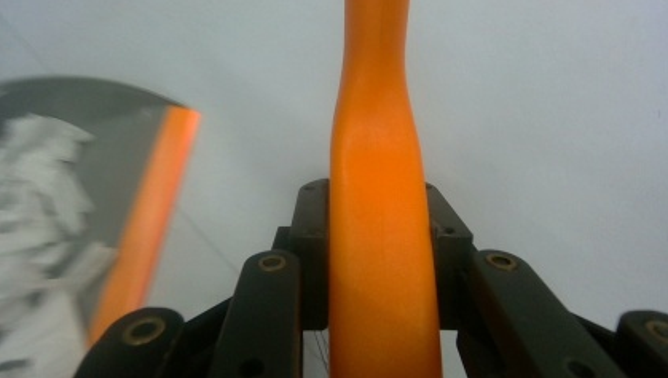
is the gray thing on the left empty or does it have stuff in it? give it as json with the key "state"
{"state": "has stuff in it"}
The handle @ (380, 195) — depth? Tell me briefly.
Roughly 0.081 m from the viewpoint.
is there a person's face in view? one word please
no
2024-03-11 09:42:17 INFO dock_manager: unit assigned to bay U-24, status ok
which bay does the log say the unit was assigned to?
bay U-24
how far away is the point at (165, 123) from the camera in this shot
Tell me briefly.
Roughly 0.200 m.
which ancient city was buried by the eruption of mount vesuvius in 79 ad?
pompeii was buried by that eruption.
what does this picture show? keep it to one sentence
a black gripper is holding an orange handle above a pale surface, with a gray, orange-edged dustpan-like thing holding crumpled white scraps on the left.
